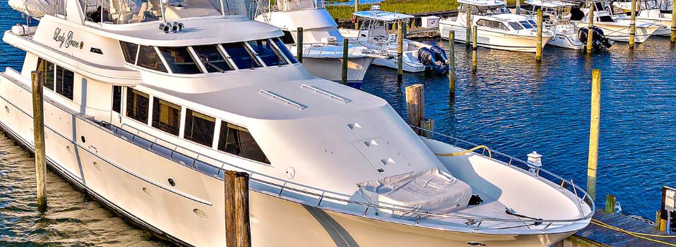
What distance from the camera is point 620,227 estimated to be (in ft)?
59.4

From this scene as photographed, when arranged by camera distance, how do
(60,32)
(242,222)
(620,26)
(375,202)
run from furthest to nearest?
(620,26)
(60,32)
(375,202)
(242,222)

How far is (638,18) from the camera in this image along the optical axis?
49214 millimetres

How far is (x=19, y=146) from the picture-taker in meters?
25.8

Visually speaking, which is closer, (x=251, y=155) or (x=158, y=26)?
(x=251, y=155)

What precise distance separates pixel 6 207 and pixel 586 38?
102 feet

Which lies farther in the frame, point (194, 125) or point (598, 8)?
point (598, 8)

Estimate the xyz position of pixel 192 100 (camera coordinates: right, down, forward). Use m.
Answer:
(-2.85, -0.44, 18.49)

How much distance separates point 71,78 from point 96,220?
365 cm

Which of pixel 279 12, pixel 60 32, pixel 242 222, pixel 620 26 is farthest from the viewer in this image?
pixel 620 26

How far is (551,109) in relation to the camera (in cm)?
3217

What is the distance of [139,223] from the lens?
19.7 metres

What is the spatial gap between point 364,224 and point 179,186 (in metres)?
4.07

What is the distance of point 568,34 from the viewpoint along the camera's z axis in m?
44.6

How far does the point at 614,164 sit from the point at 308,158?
1205 centimetres

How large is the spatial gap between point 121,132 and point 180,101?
1.80 metres

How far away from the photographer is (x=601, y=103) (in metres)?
33.6

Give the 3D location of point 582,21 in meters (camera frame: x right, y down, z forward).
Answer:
(11.99, -5.03, 48.19)

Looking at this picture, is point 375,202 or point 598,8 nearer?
point 375,202

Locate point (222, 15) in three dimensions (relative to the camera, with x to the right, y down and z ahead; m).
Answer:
(-2.78, -2.60, 22.70)

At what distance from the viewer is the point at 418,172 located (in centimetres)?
1686

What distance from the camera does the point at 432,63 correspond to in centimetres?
3793

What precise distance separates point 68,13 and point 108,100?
12.6ft
